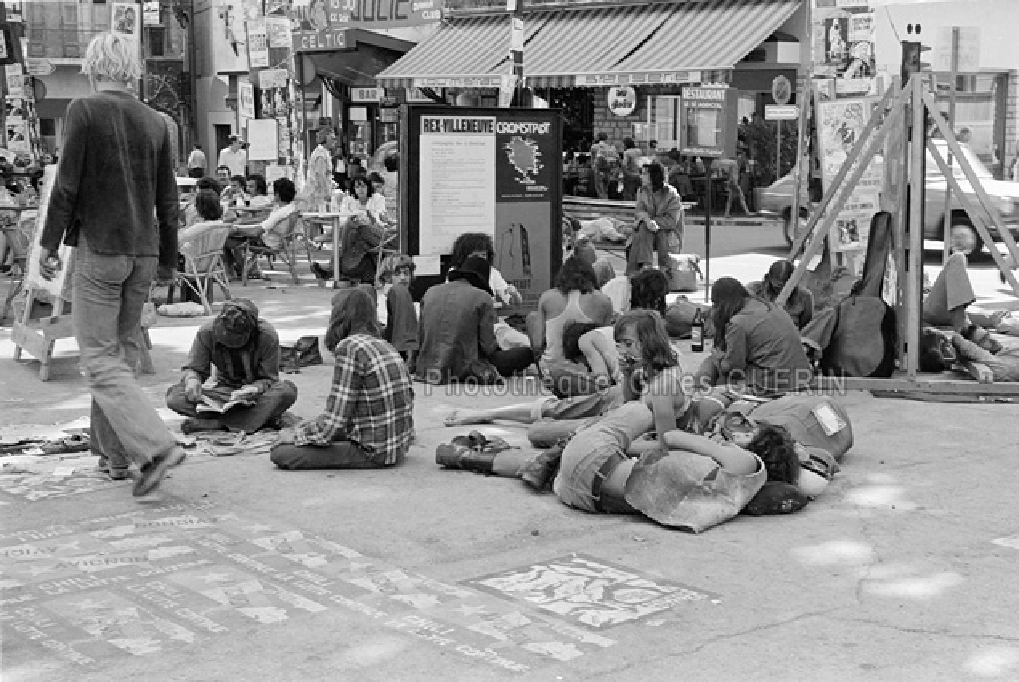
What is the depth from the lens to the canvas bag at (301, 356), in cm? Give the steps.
Edge pixels: (280, 354), (321, 355)
Physical size across the view ~ 30.2 cm
Apparent size = sqrt((321 - 280)**2 + (355 - 354)**2) = 41 px
Focal length ~ 1430 px
Depth = focal length * physical size / apparent size = 1430 * 30.2 / 41 = 1053.3 cm
